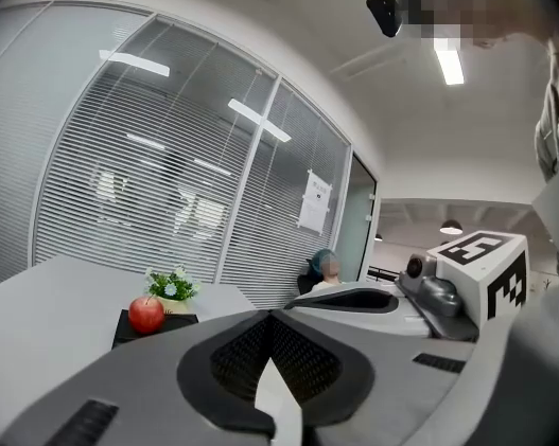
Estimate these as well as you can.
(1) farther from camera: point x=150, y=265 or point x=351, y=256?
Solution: Point x=351, y=256
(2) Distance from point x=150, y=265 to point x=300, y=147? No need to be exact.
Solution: 133 cm
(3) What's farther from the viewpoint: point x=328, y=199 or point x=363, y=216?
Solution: Point x=363, y=216
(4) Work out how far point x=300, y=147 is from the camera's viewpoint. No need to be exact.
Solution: 125 cm
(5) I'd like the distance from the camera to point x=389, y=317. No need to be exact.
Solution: 10 cm
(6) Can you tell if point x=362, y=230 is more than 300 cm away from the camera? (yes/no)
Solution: No
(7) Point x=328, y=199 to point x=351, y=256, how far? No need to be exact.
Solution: 93 cm
